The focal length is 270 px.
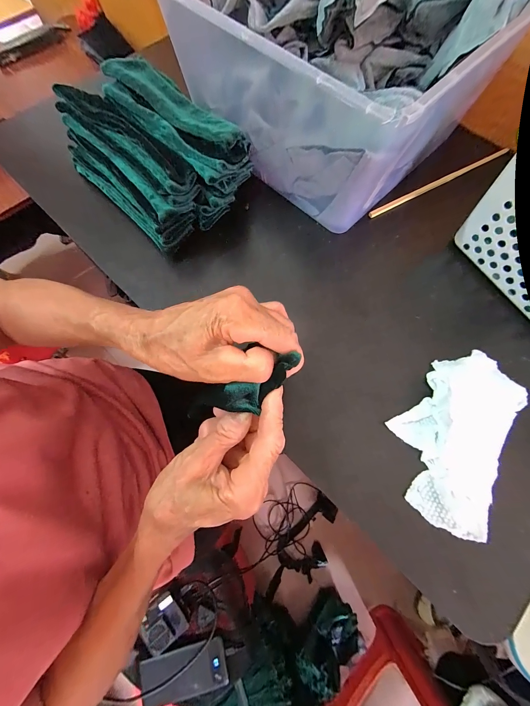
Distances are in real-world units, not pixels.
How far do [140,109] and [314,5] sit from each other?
205 mm

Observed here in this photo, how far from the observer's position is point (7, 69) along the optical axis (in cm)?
78.0

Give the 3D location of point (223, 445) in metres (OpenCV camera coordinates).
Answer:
(-0.030, 0.065, 0.194)

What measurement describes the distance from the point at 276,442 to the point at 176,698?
642 millimetres

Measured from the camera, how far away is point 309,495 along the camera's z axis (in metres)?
0.912

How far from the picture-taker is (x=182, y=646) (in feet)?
1.663

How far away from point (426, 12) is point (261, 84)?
0.628 ft

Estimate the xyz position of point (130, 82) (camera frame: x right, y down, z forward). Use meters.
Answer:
(-0.140, -0.283, 0.286)

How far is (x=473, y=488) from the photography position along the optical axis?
0.235m

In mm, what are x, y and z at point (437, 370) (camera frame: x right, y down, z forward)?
(169, 17, 268)

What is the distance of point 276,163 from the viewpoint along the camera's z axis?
0.990 ft

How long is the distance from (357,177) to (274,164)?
11.0 centimetres

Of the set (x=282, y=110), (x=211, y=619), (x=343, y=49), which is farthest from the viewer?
(x=211, y=619)

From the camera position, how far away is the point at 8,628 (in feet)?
0.546

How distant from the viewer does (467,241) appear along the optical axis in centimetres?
30.0

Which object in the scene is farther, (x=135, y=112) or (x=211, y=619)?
(x=211, y=619)

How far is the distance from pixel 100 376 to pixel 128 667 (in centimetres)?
55.4

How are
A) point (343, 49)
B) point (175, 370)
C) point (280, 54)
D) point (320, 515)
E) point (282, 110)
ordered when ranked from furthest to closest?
point (320, 515)
point (343, 49)
point (282, 110)
point (280, 54)
point (175, 370)

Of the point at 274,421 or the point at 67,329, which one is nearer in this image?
the point at 274,421

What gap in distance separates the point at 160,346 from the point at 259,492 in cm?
11.9

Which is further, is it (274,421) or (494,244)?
(494,244)

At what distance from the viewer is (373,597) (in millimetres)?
837

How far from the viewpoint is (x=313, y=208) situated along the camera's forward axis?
0.318 meters
